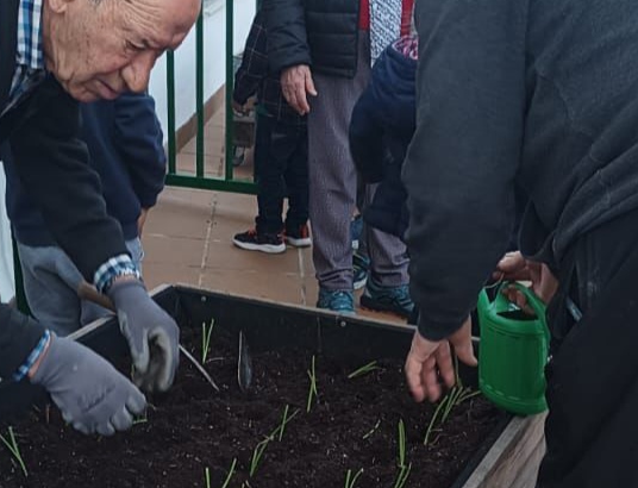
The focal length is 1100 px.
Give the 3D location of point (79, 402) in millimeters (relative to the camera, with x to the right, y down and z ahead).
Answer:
(-413, 273, 1924)

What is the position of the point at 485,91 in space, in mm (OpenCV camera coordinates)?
(240, -221, 1568)

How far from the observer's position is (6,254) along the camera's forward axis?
3.61 m

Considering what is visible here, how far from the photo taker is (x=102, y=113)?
273cm

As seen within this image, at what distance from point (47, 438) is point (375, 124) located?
1.08m

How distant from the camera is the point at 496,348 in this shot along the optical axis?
219cm

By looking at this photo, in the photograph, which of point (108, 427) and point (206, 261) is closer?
point (108, 427)

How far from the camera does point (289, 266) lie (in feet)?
14.4

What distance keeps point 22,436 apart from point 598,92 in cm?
138

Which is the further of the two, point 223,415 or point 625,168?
point 223,415

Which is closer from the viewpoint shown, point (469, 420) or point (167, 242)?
point (469, 420)

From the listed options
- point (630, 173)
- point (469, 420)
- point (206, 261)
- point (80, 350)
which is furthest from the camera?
point (206, 261)

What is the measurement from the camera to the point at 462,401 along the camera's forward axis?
2422 millimetres

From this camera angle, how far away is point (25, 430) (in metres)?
2.29

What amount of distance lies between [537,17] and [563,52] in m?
0.06

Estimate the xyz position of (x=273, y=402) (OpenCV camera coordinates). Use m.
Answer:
(-0.10, 0.35, 2.45)

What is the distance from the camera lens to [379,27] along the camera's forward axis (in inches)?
136

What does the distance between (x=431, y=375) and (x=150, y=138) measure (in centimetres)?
114

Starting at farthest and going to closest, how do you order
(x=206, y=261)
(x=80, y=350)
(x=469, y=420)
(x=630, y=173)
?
(x=206, y=261) → (x=469, y=420) → (x=80, y=350) → (x=630, y=173)

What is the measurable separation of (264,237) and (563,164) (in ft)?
9.90

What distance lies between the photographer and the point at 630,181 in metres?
1.50

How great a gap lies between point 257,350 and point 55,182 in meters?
0.70

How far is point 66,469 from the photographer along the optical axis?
7.15 feet
